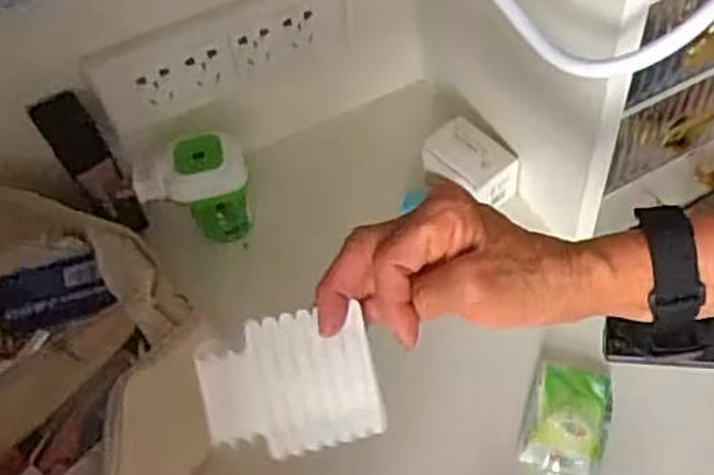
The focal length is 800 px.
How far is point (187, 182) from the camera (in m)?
0.590
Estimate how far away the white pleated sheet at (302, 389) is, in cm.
38.4
